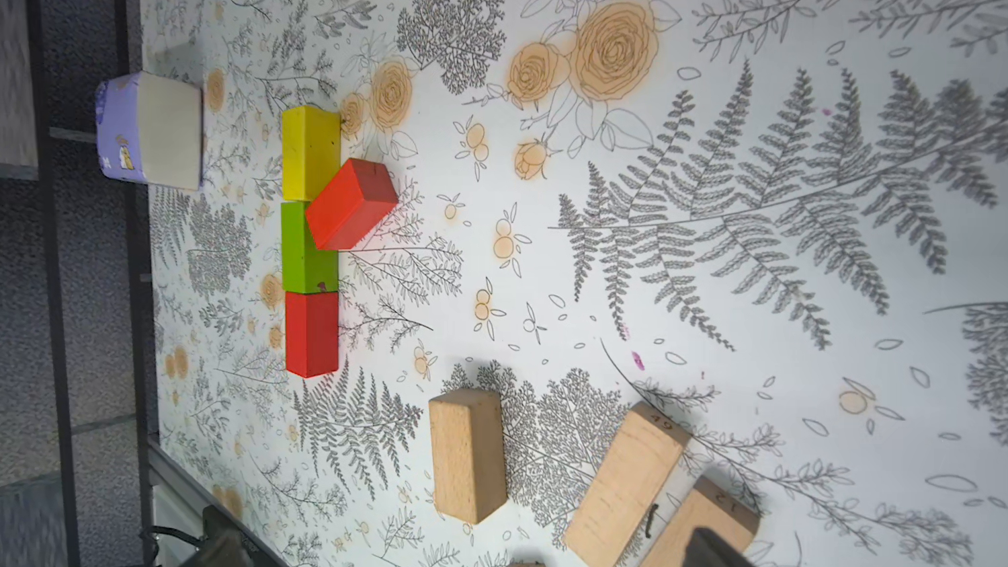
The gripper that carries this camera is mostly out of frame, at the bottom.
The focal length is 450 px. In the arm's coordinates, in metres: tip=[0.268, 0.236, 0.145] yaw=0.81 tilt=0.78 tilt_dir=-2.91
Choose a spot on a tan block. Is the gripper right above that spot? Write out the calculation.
Tan block: at (646, 448)
Spot straight below the gripper: (652, 405)
Gap right in the picture ~ 0.000 m
Gap up in the picture ~ -0.016 m
Picture right, in the arm's axes = (cos(yaw), sin(yaw)) = (cos(0.81), sin(0.81)) = (0.689, 0.724)
Picture up, in the arm's axes = (-sin(yaw), cos(yaw)) = (-0.724, 0.689)
Move = gap right * picture right + gap up * picture up = 0.000 * (0.689, 0.724) + (-0.016) * (-0.724, 0.689) = (0.012, -0.011) m
Goal = tip + move = (0.268, 0.236) + (0.012, -0.011) = (0.280, 0.225) m
Distance to move = sqrt(0.012**2 + (-0.011)**2) = 0.016 m
Lined up (within 0.02 m)? 0.016 < 0.02, so yes
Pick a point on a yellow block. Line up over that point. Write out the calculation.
Yellow block: at (310, 126)
Spot straight below the gripper: (652, 405)
Gap right in the picture ~ -0.224 m
Gap up in the picture ~ 0.143 m
Picture right, in the arm's axes = (cos(yaw), sin(yaw)) = (cos(0.81), sin(0.81)) = (0.689, 0.724)
Picture up, in the arm's axes = (-sin(yaw), cos(yaw)) = (-0.724, 0.689)
Move = gap right * picture right + gap up * picture up = -0.224 * (0.689, 0.724) + 0.143 * (-0.724, 0.689) = (-0.258, -0.064) m
Goal = tip + move = (0.268, 0.236) + (-0.258, -0.064) = (0.010, 0.172) m
Distance to move = sqrt((-0.258)**2 + (-0.064)**2) = 0.266 m
Lined up before moving (within 0.02 m)? 0.266 >= 0.02, so no
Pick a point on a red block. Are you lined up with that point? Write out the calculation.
Red block: at (355, 202)
Spot straight below the gripper: (652, 405)
Gap right in the picture ~ -0.172 m
Gap up in the picture ~ 0.092 m
Picture right, in the arm's axes = (cos(yaw), sin(yaw)) = (cos(0.81), sin(0.81)) = (0.689, 0.724)
Picture up, in the arm's axes = (-sin(yaw), cos(yaw)) = (-0.724, 0.689)
Move = gap right * picture right + gap up * picture up = -0.172 * (0.689, 0.724) + 0.092 * (-0.724, 0.689) = (-0.185, -0.061) m
Goal = tip + move = (0.268, 0.236) + (-0.185, -0.061) = (0.083, 0.175) m
Distance to move = sqrt((-0.185)**2 + (-0.061)**2) = 0.195 m
Lined up (within 0.02 m)? 0.195 >= 0.02, so no
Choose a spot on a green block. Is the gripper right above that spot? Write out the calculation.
Green block: at (310, 269)
Spot straight below the gripper: (652, 405)
Gap right in the picture ~ -0.231 m
Gap up in the picture ~ 0.052 m
Picture right, in the arm's axes = (cos(yaw), sin(yaw)) = (cos(0.81), sin(0.81)) = (0.689, 0.724)
Picture up, in the arm's axes = (-sin(yaw), cos(yaw)) = (-0.724, 0.689)
Move = gap right * picture right + gap up * picture up = -0.231 * (0.689, 0.724) + 0.052 * (-0.724, 0.689) = (-0.197, -0.131) m
Goal = tip + move = (0.268, 0.236) + (-0.197, -0.131) = (0.071, 0.105) m
Distance to move = sqrt((-0.197)**2 + (-0.131)**2) = 0.237 m
Lined up (within 0.02 m)? 0.237 >= 0.02, so no
